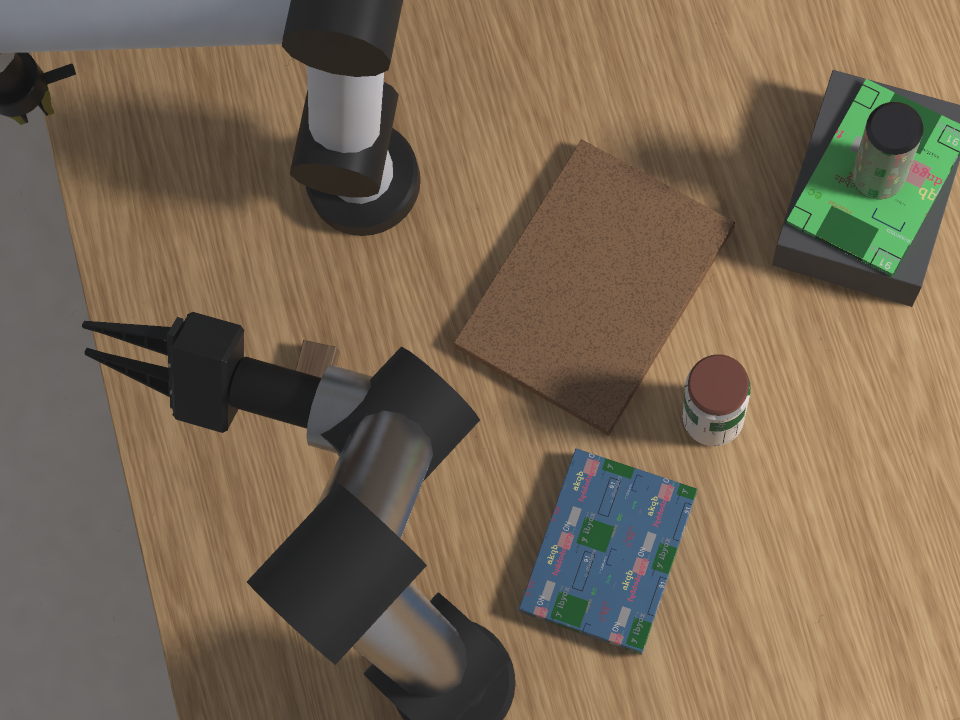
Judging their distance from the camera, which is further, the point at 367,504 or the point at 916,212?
the point at 916,212

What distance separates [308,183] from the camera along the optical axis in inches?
75.61

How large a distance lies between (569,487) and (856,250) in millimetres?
371

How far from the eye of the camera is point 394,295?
6.605 ft

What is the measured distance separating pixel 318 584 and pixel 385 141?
2.076 feet

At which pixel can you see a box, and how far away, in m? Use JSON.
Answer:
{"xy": [594, 286], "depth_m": 1.974}

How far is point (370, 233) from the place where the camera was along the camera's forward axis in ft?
6.637

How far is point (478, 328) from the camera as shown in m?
1.973

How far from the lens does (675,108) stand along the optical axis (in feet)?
6.692

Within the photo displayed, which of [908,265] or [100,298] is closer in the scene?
[908,265]

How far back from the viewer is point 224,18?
1.605m

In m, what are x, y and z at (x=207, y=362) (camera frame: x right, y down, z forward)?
(-0.226, 0.002, 1.581)

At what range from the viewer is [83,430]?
9.557 ft

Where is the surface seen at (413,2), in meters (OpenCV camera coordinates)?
(-0.073, -0.393, 2.097)

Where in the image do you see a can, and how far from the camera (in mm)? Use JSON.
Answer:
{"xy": [887, 150], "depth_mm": 1784}

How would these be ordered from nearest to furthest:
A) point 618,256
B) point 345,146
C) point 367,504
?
point 367,504 → point 345,146 → point 618,256

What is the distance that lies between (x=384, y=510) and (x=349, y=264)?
1.999 feet

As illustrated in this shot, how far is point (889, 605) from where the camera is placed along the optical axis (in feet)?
6.195

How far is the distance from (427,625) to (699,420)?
0.415 metres
